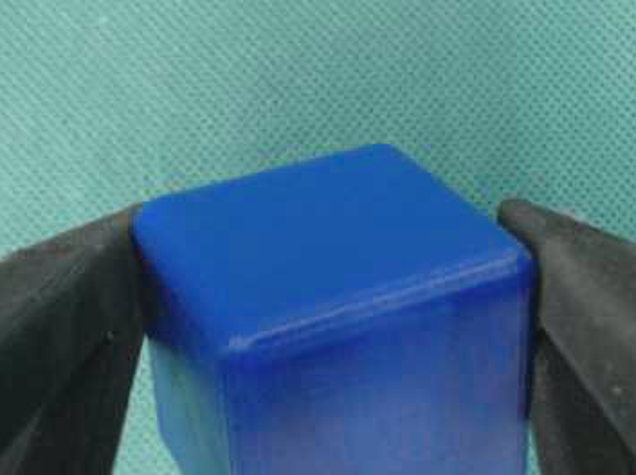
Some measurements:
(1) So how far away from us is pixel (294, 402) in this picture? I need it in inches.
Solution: 4.8 in
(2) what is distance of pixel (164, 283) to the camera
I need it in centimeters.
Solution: 13.1 cm
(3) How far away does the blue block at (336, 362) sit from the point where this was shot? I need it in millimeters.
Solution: 122 mm
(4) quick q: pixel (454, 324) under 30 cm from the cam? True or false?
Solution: true
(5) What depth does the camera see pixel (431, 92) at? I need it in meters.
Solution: 0.195 m
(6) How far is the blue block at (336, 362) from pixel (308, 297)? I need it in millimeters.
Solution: 7 mm
